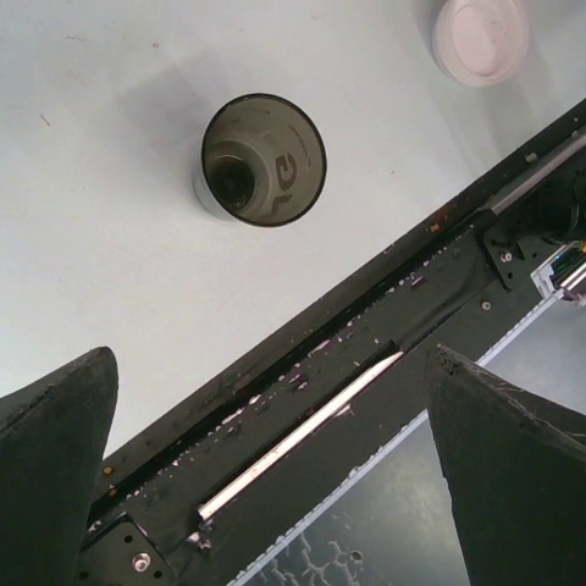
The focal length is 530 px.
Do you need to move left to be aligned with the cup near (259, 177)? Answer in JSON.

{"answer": true}

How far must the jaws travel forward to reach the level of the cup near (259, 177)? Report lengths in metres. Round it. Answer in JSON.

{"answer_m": 0.27}

